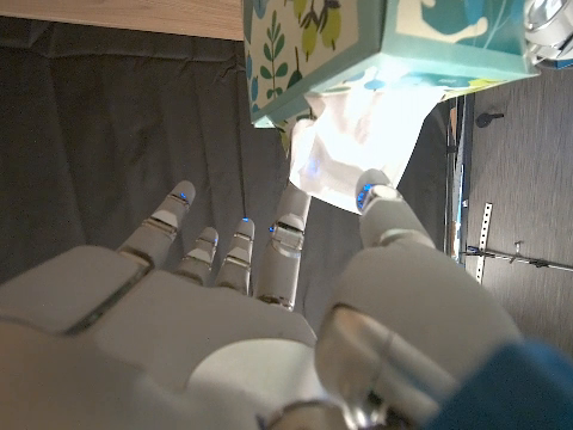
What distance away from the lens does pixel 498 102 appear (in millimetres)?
1948

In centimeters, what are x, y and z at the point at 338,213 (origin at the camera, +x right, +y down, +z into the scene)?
(16.1, -0.4, 85.1)

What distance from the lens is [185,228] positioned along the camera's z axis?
666 mm

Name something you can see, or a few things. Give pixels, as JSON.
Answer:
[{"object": "tissue", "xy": [364, 126]}]

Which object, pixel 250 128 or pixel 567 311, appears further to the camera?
pixel 567 311

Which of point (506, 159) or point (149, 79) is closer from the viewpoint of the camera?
point (149, 79)

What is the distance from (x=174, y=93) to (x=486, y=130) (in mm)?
2185

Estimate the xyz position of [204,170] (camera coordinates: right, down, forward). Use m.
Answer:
(-0.210, -0.105, 0.673)

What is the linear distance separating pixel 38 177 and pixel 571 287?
2463 mm

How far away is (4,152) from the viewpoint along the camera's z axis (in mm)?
511

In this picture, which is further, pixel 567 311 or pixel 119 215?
pixel 567 311

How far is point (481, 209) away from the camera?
2001 millimetres

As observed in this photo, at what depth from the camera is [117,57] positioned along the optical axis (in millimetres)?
577

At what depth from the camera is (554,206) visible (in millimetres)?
1699

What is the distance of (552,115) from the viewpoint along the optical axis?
5.649ft

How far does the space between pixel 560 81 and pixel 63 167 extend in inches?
97.37

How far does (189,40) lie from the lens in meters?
0.633

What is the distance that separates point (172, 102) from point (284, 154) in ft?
1.015
